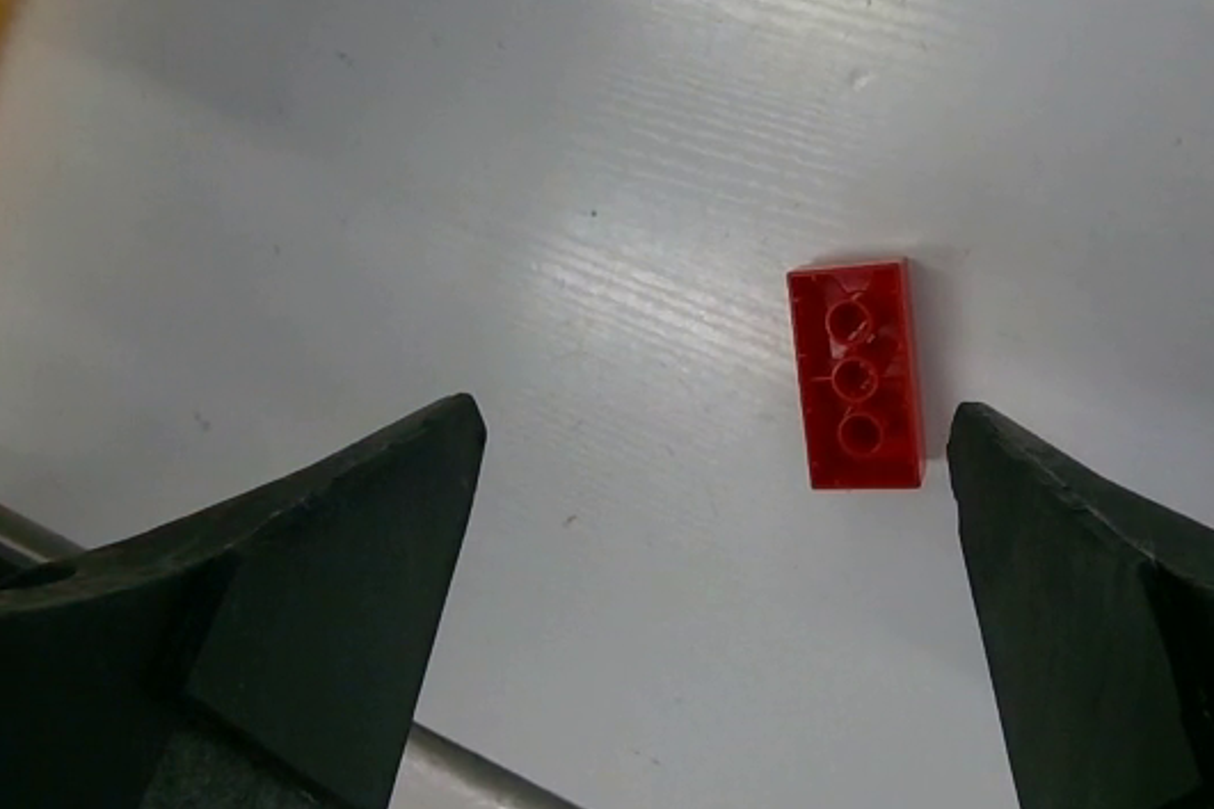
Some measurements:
Would the robot find the red lego at (849, 309) narrow enough for its fingers, which open to 5.4cm?
[A] No
[B] Yes
Answer: [B] Yes
Which way does the red lego at (849, 309) need to move, left or right, to be horizontally centred in the photo?
[A] left
[B] right
Answer: [A] left
